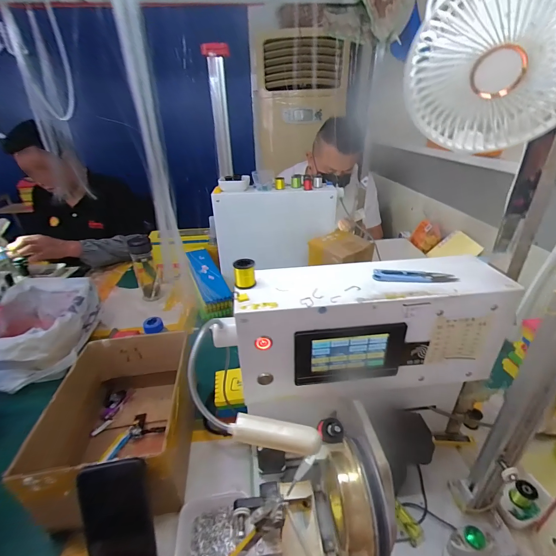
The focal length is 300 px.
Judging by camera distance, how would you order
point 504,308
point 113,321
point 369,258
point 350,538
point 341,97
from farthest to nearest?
point 341,97, point 113,321, point 369,258, point 504,308, point 350,538

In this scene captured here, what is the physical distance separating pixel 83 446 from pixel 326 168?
1.096 metres

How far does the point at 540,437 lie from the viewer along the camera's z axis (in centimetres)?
55.0

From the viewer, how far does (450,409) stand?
1.686ft

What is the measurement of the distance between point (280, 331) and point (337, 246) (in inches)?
19.74

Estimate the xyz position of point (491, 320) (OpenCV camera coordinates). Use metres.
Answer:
(0.265, 0.053, 0.378)

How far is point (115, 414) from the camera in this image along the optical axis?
2.013ft

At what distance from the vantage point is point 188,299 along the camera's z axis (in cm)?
102.3

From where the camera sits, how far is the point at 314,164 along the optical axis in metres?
1.199

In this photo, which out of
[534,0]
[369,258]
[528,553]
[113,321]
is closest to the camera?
[534,0]

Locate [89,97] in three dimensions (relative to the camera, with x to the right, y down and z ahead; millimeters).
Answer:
(-587, -561, 948)

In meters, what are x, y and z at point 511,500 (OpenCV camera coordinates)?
(0.349, 0.333, 0.455)

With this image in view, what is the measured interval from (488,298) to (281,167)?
1758 millimetres

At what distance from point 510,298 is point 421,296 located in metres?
0.113

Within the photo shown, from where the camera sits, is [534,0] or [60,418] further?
[60,418]

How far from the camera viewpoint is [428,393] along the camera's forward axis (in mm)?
497

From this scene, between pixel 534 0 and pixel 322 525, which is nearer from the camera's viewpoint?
pixel 534 0

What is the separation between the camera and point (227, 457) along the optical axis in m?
0.535

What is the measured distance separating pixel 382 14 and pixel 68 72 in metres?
0.850

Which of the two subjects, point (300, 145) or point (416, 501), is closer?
point (416, 501)

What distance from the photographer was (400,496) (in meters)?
0.456

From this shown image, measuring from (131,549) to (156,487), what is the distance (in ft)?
0.252

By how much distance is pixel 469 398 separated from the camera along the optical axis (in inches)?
19.46
